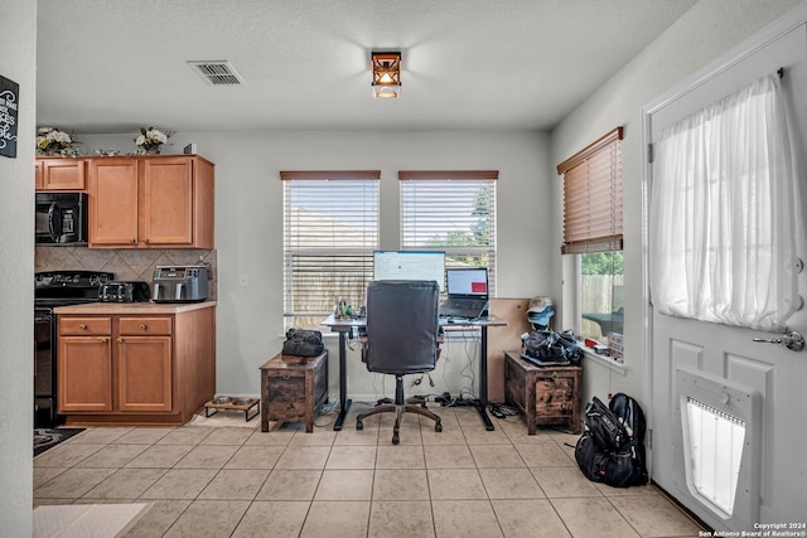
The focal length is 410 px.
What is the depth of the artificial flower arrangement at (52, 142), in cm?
355.9
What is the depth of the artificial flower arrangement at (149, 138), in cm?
354.1
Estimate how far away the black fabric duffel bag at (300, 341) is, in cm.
332.8
